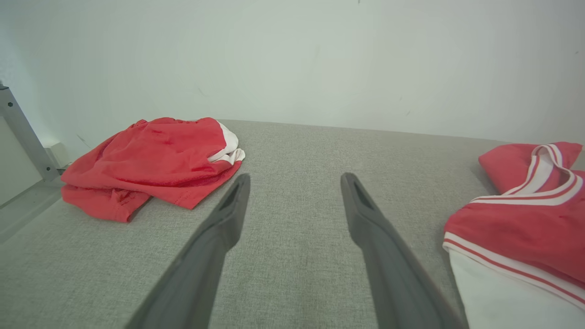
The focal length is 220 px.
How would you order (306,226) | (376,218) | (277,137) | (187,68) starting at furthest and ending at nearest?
(187,68) > (277,137) > (306,226) > (376,218)

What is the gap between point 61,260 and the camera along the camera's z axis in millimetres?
200

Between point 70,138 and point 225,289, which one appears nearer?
point 225,289

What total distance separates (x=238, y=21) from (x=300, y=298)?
61.5 cm

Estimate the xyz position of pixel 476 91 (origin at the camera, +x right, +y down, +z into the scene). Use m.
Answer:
(0.493, -0.225, 0.574)

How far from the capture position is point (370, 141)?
15.93 inches

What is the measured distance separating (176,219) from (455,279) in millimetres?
278

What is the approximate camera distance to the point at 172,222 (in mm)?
235

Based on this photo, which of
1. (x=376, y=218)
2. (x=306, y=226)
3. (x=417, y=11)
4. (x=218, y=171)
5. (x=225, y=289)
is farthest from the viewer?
(x=417, y=11)

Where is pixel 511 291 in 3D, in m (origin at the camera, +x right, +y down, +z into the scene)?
(0.189, 0.102, 0.181)

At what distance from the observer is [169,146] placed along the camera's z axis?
0.339 m

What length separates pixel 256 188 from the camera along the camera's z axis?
0.915 ft

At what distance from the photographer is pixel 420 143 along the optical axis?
408 mm

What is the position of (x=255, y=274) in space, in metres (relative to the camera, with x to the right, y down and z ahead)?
(-0.034, 0.088, 0.194)

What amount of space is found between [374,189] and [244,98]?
1.604 feet

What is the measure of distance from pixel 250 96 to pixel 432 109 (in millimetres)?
513

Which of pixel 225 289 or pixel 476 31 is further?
pixel 476 31

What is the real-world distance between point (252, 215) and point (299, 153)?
0.476 feet

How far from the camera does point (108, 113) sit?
0.680m

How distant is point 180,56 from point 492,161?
71.7 cm

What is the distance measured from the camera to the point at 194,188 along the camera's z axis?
25.6cm

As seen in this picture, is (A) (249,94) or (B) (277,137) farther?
(A) (249,94)

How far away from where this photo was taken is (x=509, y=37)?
504 millimetres
